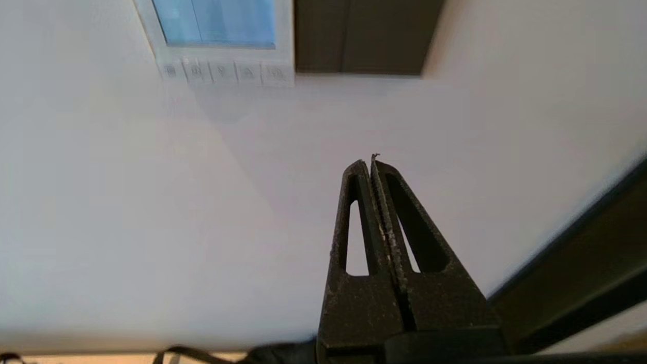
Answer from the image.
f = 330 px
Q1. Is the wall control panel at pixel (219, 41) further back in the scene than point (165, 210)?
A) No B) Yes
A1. A

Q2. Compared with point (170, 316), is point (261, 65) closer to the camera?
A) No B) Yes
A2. B

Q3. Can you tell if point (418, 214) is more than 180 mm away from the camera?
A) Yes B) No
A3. B

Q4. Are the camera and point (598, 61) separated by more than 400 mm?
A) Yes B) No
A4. B

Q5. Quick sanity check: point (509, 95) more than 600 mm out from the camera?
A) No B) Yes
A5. A

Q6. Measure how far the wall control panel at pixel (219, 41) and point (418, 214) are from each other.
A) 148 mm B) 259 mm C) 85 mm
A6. A

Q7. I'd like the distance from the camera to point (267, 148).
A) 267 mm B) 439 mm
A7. A

